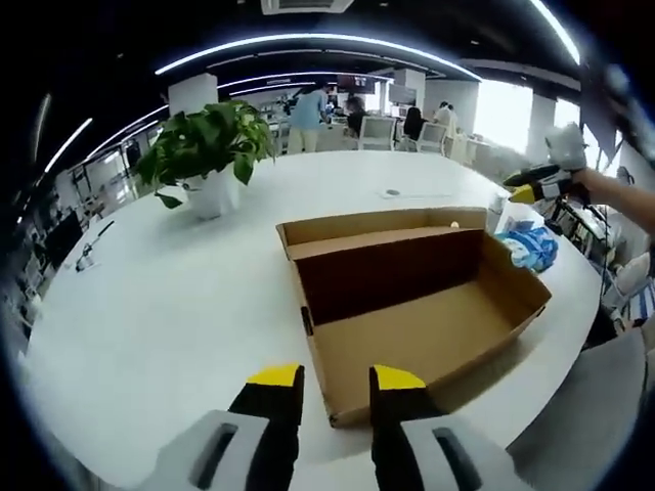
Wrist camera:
The estimated depth of the point at (180, 260) from the camera is 35.8 cm.
The nearer to the camera, of the potted plant at (210, 153) and the counter at (154, 307), is the counter.
Looking through the camera, the point at (347, 159) is about 85.8 cm away.
Measured from the camera, the closer of the shoe box at (409, 307) and the point at (301, 146) is the shoe box at (409, 307).
Measured from the camera, the point at (311, 276) is 23.4 cm away.
From the viewpoint of this photo, the point at (207, 359) is 21.6 cm away.
